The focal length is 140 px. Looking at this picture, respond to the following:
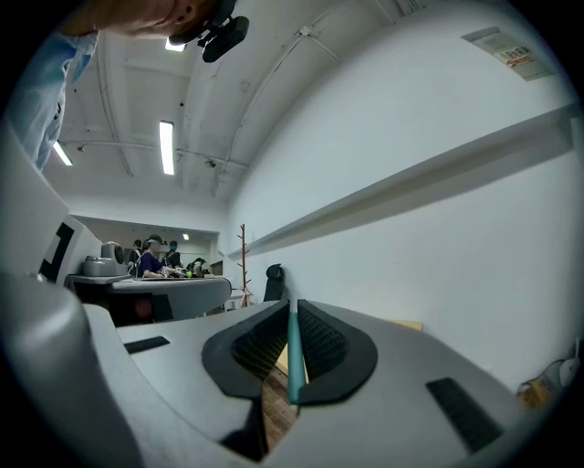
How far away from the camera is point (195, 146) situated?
2.03m

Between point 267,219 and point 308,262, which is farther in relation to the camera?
point 267,219

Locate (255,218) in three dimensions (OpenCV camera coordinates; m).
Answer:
(-0.521, -0.182, 1.877)

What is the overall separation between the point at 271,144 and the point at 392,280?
2.09 meters

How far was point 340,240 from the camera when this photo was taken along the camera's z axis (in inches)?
38.60

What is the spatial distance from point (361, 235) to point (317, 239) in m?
0.41

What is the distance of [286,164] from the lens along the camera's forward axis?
1.39 meters

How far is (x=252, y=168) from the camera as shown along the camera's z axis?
7.645ft

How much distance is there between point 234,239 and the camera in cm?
278.6

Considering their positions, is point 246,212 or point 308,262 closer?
point 308,262

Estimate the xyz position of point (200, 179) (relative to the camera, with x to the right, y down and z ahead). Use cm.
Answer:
(-235.2, -132.4, 297.7)

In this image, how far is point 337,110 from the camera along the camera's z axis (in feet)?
2.85

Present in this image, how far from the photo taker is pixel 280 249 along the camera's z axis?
160.6cm

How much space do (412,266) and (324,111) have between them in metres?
1.37

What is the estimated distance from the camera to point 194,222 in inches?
125.90

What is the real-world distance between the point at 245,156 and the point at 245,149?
0.19m

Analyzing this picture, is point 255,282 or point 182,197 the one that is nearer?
point 255,282

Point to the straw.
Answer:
(293, 357)
